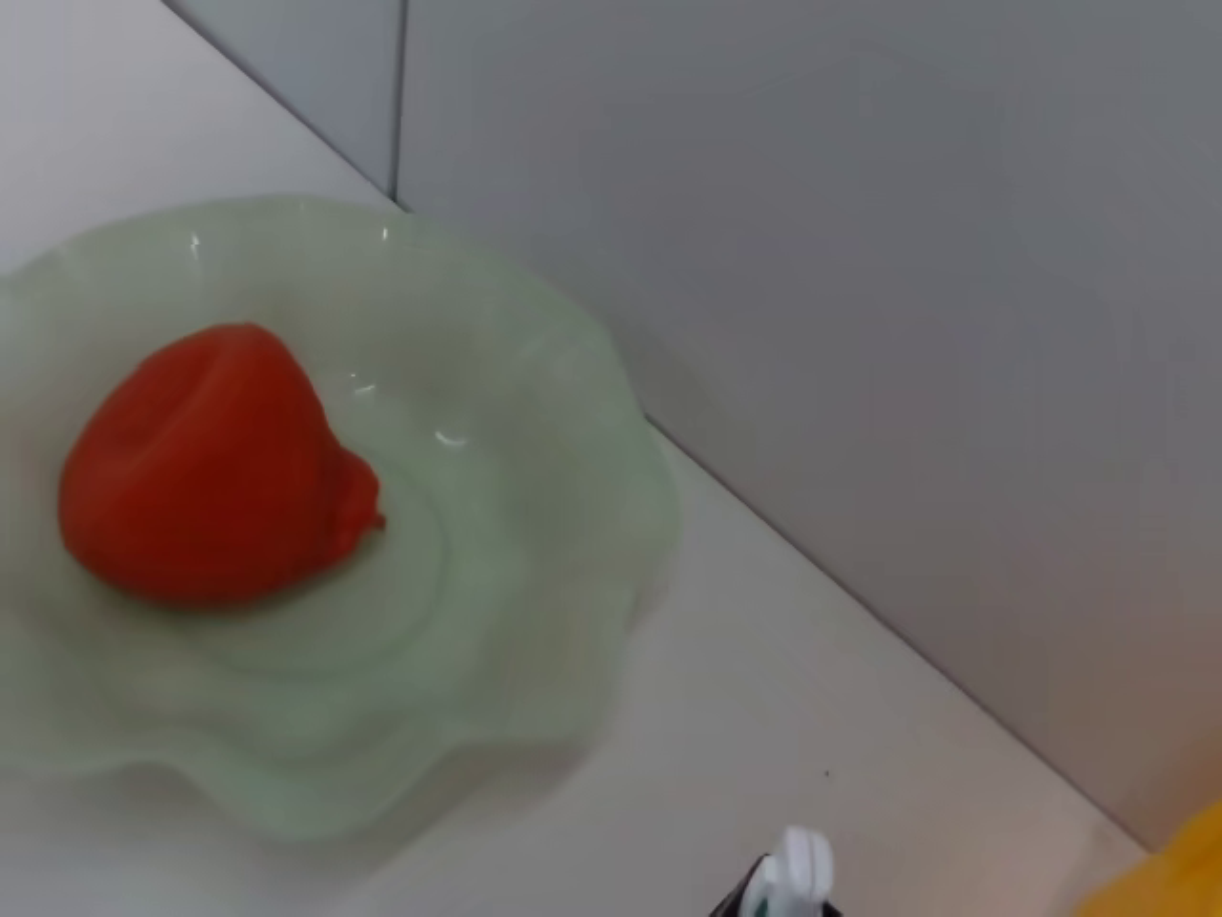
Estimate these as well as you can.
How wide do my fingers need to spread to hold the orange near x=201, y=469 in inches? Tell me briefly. roughly 3.0 inches
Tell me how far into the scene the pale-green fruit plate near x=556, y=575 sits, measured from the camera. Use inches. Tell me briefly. 14.2 inches.
